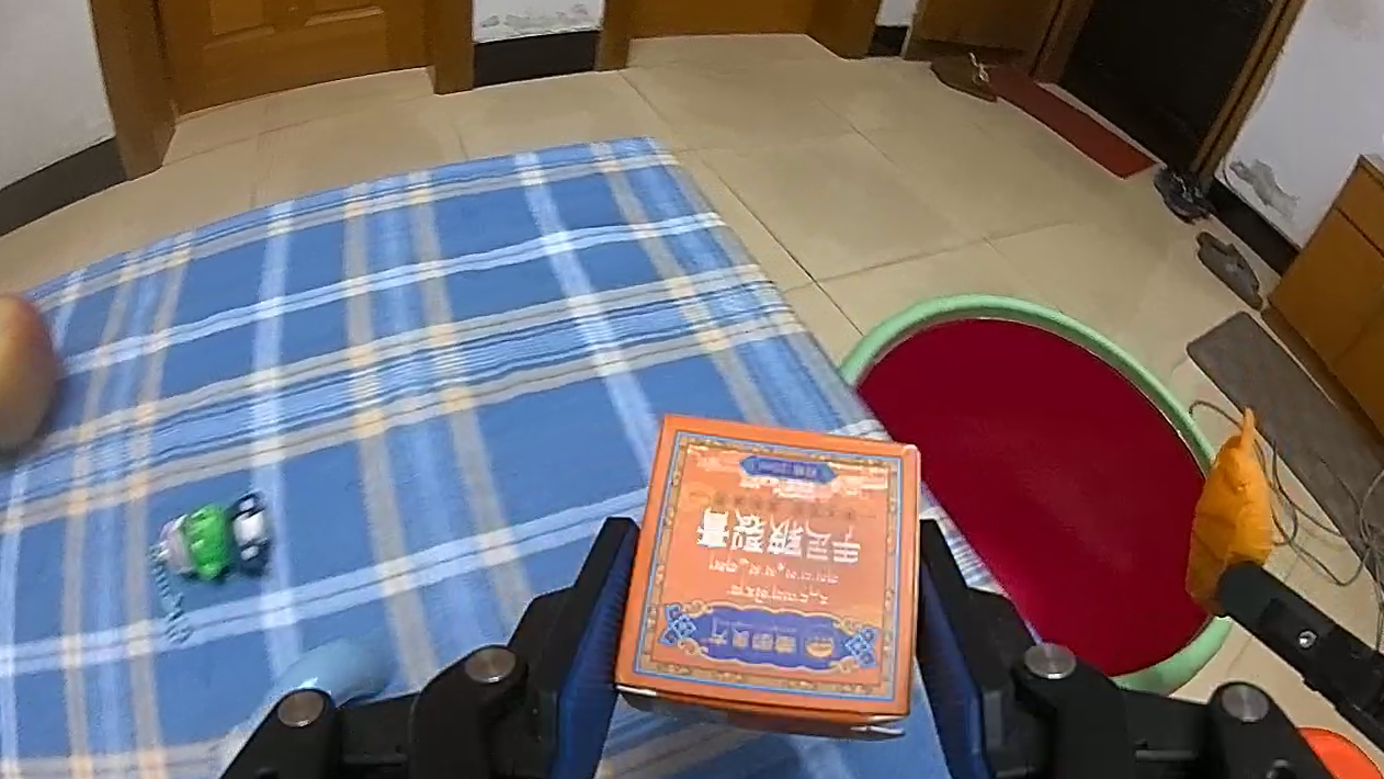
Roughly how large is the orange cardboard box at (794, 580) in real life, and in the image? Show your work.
Real size: about 4.4 cm
Endpoints: (636, 560), (915, 596)
Size in the image = sqrt((915 - 636)^2 + (596 - 560)^2) = 281 px
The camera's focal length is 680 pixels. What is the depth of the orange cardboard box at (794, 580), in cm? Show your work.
Distance = focal length * real size / size in the image = 680 * 4.4 / 281 = 10.6 cm
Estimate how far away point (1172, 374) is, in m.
1.316
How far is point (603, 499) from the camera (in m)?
0.233
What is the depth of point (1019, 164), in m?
1.879
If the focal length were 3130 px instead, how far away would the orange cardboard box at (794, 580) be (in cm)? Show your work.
Distance = focal length * real size / size in the image = 3130 * 4.4 / 281 = 49.0 cm
